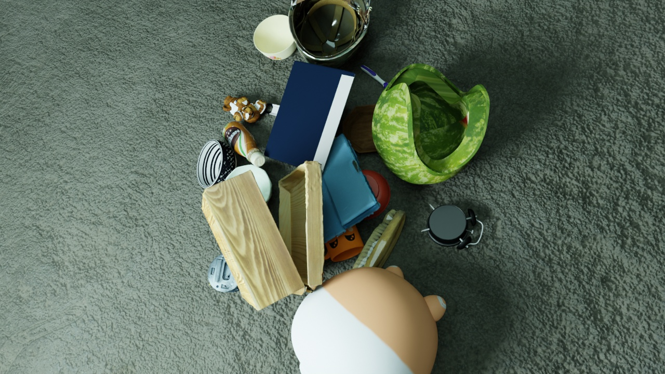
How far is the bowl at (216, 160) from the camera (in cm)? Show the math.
Edge pixels: (211, 139), (211, 186)
Actual size ~ 11.5 cm
Size in the image = 186 - 139 = 47 px
Focal length ~ 480 px
Distance from the camera = focal length * actual size / size in the image = 480 * 11.5 / 47 = 117.4 cm
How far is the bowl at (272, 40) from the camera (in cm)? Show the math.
Edge pixels: (276, 14), (276, 60)
Actual size ~ 12.0 cm
Size in the image = 60 - 14 = 46 px
Distance from the camera = focal length * actual size / size in the image = 480 * 12.0 / 46 = 125.2 cm
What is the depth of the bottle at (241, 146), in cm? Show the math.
Edge pixels: (226, 124), (263, 164)
Actual size ~ 13.3 cm
Size in the image = sqrt((263 - 226)**2 + (164 - 124)**2) = 54 px
Distance from the camera = focal length * actual size / size in the image = 480 * 13.3 / 54 = 118.2 cm
